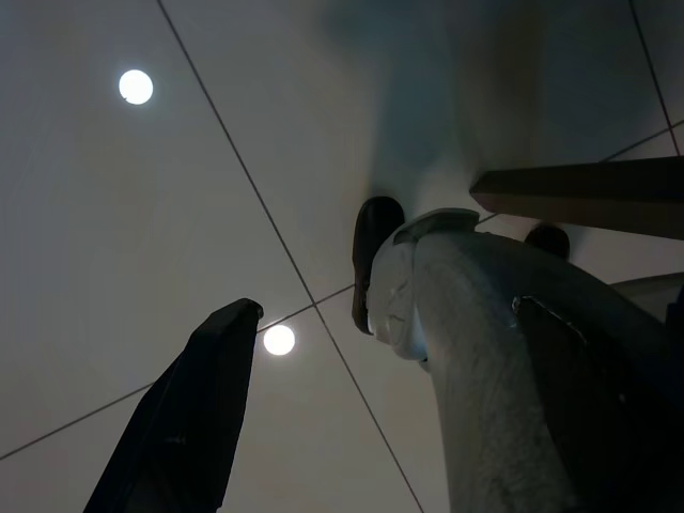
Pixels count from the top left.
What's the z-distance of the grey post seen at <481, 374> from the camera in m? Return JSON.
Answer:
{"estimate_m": 0.131}
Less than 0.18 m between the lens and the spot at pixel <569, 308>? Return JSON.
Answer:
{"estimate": true}
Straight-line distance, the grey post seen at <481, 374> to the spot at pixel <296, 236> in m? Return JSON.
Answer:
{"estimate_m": 0.500}
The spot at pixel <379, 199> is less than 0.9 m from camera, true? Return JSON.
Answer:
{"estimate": true}
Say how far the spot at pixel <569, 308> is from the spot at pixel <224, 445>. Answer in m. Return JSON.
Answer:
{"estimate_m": 0.076}
